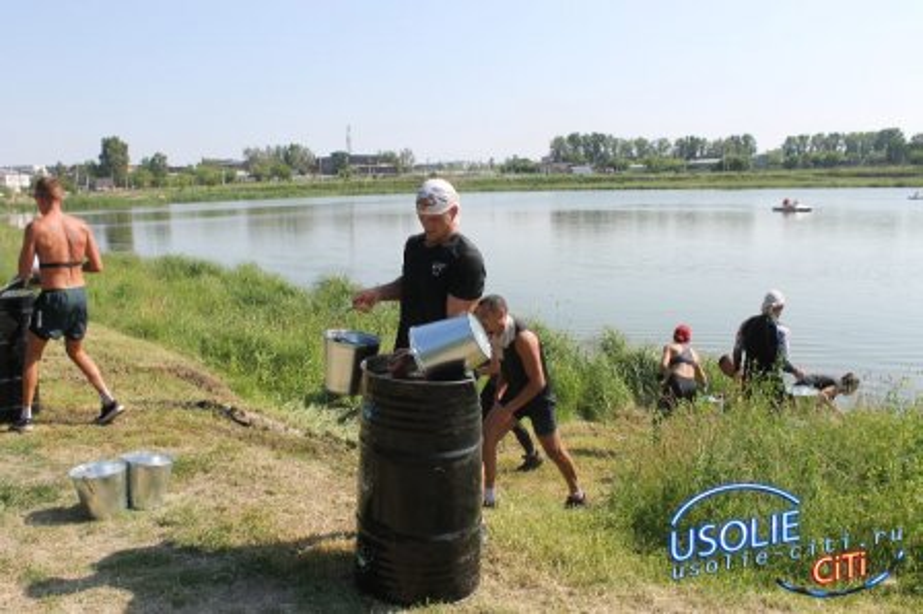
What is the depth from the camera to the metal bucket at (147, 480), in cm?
479.5
